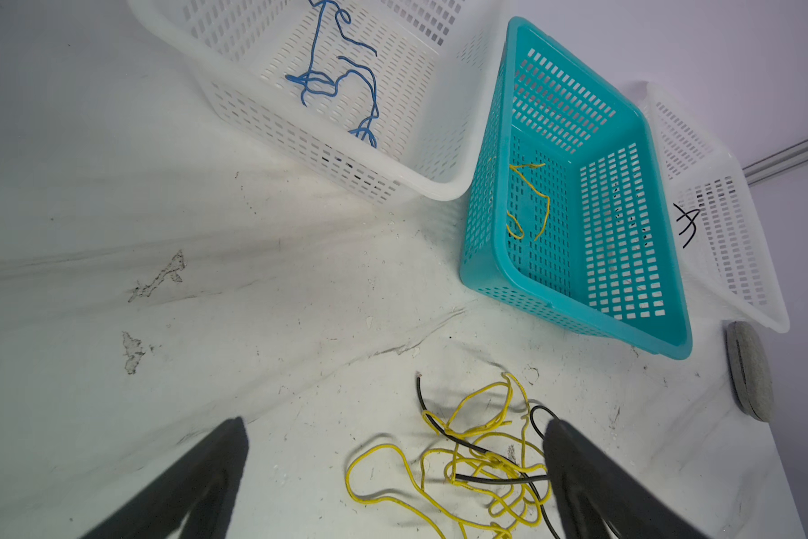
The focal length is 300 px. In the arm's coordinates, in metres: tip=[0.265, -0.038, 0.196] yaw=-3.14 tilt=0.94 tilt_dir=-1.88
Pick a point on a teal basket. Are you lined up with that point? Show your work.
Teal basket: pixel (596, 279)
Going straight down, the gripper lands at: (309, 422)
Error right in the picture ≈ 0.358 m
Error up in the picture ≈ 0.157 m
Picture right, in the arm's axes = (cos(yaw), sin(yaw)) = (cos(-3.14), sin(-3.14)) = (-1.000, -0.002)
Picture up, in the arm's axes = (-sin(yaw), cos(yaw)) = (0.002, -1.000)
Move = error right × picture right + error up × picture up = 0.358 × (-1.000, -0.002) + 0.157 × (0.002, -1.000) = (-0.358, -0.158) m
New position = tip + move = (0.265, -0.038) + (-0.358, -0.158) = (-0.093, -0.196) m
Length of the move = √((-0.358)² + (-0.158)²) = 0.391 m
Lined up (within 0.02 m)? 0.391 ≥ 0.02, so no
